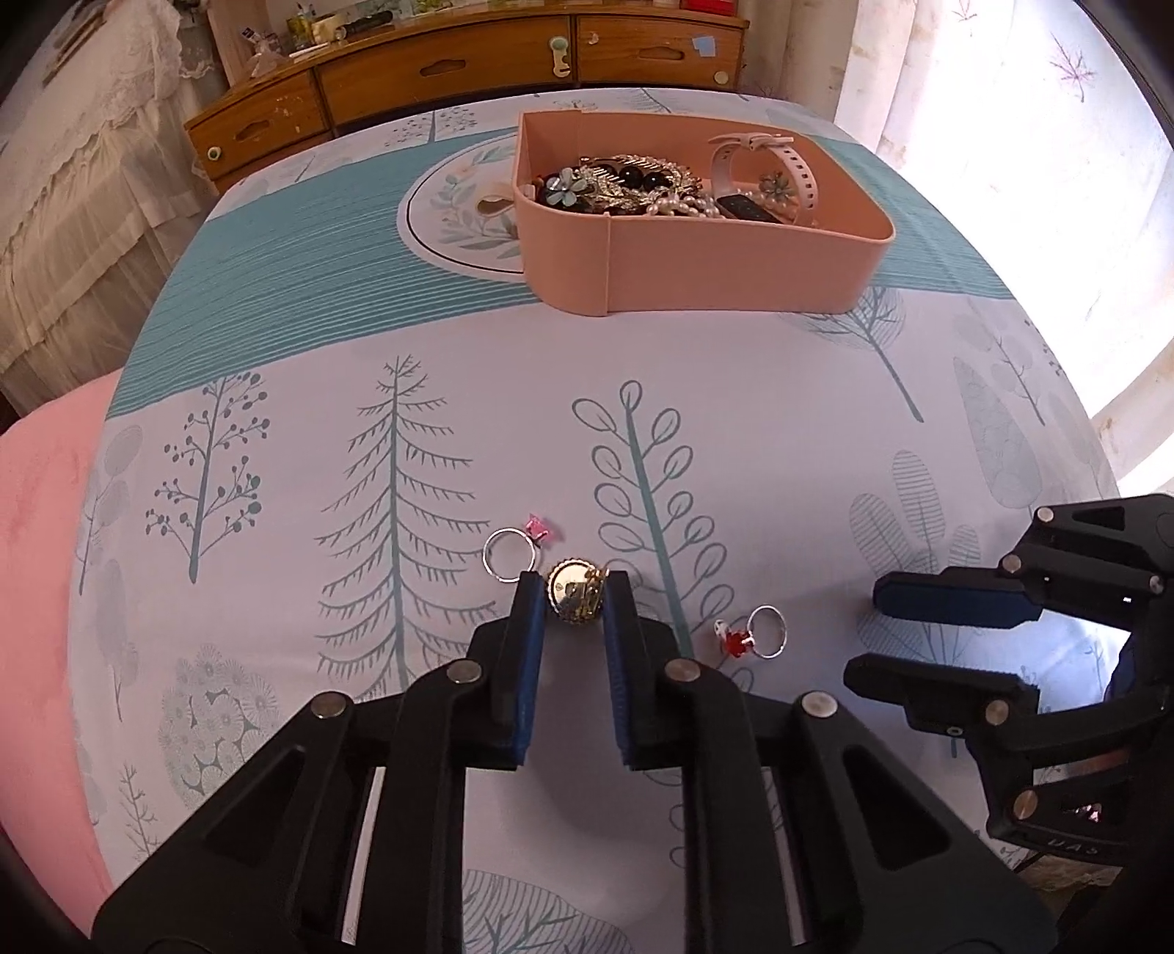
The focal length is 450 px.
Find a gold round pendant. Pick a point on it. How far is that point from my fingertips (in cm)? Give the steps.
Where the fingertips would meet: pixel (575, 578), depth ≈ 13.1 cm
Gold round pendant: pixel (574, 596), depth ≈ 12.4 cm
Forward = object depth - fingertip depth = 12.4 - 13.1 = -0.7 cm
Right of the fingertips ≈ 0.0 cm
Down from the fingertips ≈ 0.4 cm
Distance = √(forward² + right² + down²) = √((-0.7)² + 0.0² + 0.4²) = 0.8 cm
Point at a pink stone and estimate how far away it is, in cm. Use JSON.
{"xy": [537, 528], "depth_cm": 13.7}
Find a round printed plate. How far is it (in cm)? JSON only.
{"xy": [456, 213], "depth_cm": 22.5}
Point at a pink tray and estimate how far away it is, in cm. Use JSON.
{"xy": [704, 265], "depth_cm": 15.9}
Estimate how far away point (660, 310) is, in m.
0.181
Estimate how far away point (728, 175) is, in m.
0.208
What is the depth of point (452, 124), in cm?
30.5
